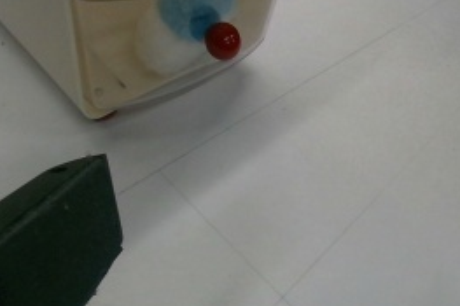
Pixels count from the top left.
Q1. A gripper sweeps horizontally across the image from the right edge to the left edge. Which does it pass first, the toy or the red knob?
A1. the red knob

Q2. Of the red knob and the toy, how many sit further right in the photo than the toy: one or none?
A2. one

